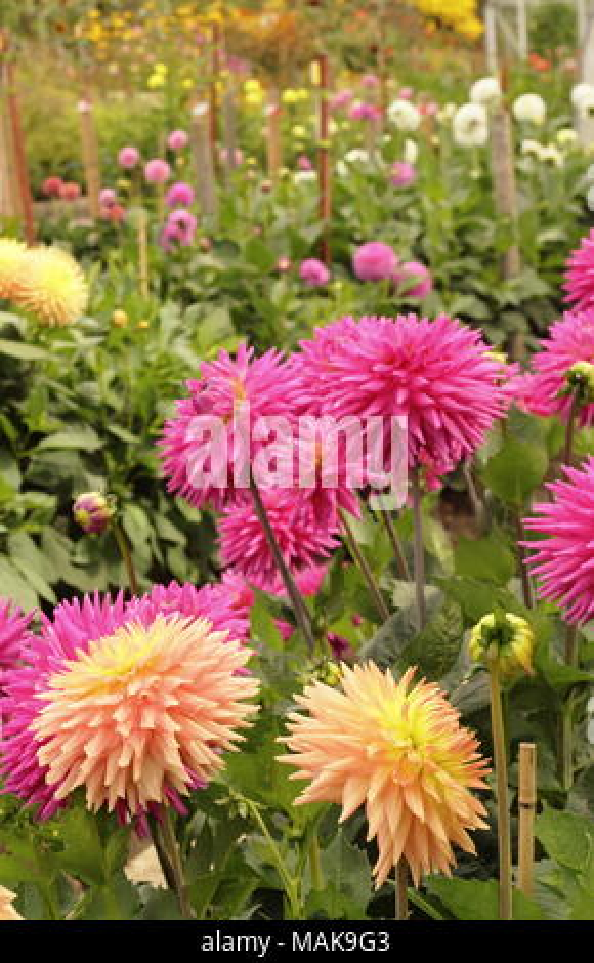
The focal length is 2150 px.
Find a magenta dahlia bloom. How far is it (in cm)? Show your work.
Location: (410, 382)
Opposite edges: (302, 343), (500, 414)
Apparent span = √((500 − 302)² + (414 − 343)²) = 210 px
Physical span ≈ 20.5 cm
Distance from the camera = focal length × physical span / apparent span = 2150 × 20.5 / 210 = 209.9 cm
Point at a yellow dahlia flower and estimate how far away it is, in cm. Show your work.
Location: (390, 765)
Opposite edges: (316, 683), (468, 851)
Apparent span = √((468 − 316)² + (851 − 683)²) = 227 px
Physical span ≈ 17.2 cm
Distance from the camera = focal length × physical span / apparent span = 2150 × 17.2 / 227 = 162.9 cm
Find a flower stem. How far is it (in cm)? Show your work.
Location: (502, 793)
Opposite edges: (494, 660), (508, 918)
Apparent span = √((508 − 494)² + (918 − 660)²) = 258 px
Physical span ≈ 20.3 cm
Distance from the camera = focal length × physical span / apparent span = 2150 × 20.3 / 258 = 169.2 cm
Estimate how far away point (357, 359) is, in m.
2.11
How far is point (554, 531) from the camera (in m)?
1.83
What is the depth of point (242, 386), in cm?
219.6
